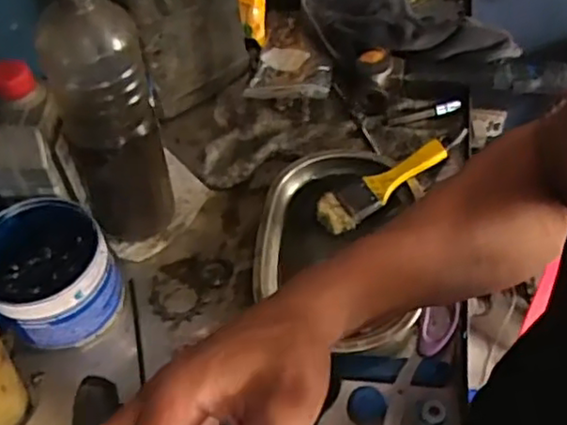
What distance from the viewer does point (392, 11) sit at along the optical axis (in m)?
0.782

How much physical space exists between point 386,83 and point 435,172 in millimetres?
123

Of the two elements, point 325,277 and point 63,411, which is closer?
point 325,277

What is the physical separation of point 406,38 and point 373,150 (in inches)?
5.40

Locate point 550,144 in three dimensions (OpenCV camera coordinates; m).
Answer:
(0.168, -0.043, 0.407)

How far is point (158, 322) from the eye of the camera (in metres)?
0.606

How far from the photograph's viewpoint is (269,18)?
814 millimetres

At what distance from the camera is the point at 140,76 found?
20.96 inches

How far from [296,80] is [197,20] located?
12.9cm

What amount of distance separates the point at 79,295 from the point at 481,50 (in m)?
0.494

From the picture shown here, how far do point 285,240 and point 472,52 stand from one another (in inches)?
12.06

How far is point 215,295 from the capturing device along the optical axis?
2.033 ft

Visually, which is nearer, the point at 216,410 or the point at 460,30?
the point at 216,410

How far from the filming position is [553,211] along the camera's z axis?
0.414 meters

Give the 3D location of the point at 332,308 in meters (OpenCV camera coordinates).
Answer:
(0.026, 0.050, 0.343)

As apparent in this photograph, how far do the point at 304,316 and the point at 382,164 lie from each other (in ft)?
1.172

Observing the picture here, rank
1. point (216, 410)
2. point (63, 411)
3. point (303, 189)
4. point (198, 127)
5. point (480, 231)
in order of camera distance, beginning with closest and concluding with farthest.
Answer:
point (216, 410), point (480, 231), point (63, 411), point (303, 189), point (198, 127)

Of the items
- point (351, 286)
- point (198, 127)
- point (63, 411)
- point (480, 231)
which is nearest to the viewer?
point (351, 286)

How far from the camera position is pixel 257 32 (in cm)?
79.5

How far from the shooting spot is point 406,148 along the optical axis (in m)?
0.700

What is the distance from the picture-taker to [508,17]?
1203 mm

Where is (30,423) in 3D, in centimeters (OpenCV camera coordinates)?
(-20.9, 17.5, 56.2)
